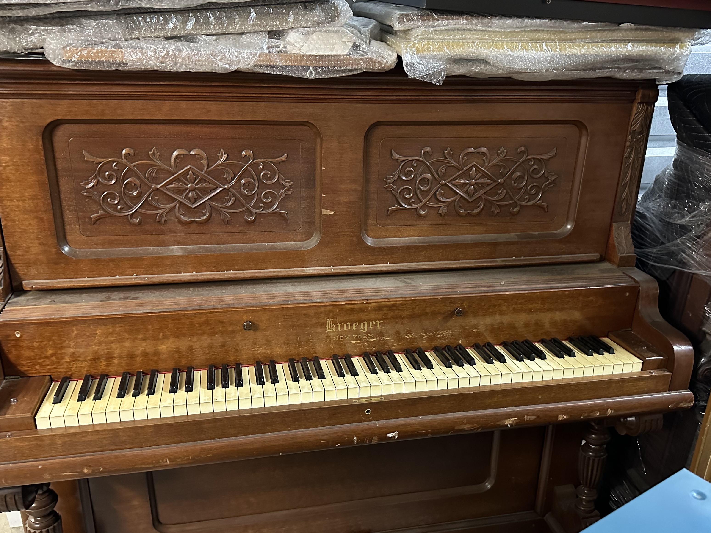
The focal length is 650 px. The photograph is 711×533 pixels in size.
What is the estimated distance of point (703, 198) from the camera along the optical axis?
2.01 m

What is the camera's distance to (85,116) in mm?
1555

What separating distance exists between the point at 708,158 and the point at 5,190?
197cm

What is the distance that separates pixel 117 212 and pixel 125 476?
83 centimetres

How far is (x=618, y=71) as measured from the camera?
5.77 ft

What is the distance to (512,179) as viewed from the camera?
1870 mm

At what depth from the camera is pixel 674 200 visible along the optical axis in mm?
2130

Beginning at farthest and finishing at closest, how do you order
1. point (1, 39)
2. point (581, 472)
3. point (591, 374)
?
point (581, 472) → point (591, 374) → point (1, 39)

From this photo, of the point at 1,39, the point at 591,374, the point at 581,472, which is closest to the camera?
the point at 1,39

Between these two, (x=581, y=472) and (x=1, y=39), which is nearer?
(x=1, y=39)

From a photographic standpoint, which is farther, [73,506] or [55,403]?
[73,506]

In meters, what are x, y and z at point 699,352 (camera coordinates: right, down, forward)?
(1.06, 0.27, 1.97)

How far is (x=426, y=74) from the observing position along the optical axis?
1.62m

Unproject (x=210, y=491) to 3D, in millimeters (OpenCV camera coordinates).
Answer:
(-459, 716, 2038)

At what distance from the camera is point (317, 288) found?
5.73 feet

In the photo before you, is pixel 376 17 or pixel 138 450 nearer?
pixel 138 450

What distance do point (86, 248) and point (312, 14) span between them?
2.68 ft

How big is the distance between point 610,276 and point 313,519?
125 cm

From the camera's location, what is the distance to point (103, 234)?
1671 mm

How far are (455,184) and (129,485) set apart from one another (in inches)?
52.3

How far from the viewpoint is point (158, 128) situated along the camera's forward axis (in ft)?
5.27

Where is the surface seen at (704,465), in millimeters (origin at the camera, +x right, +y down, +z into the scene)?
(1108, 632, 2006)

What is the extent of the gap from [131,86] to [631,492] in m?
2.17
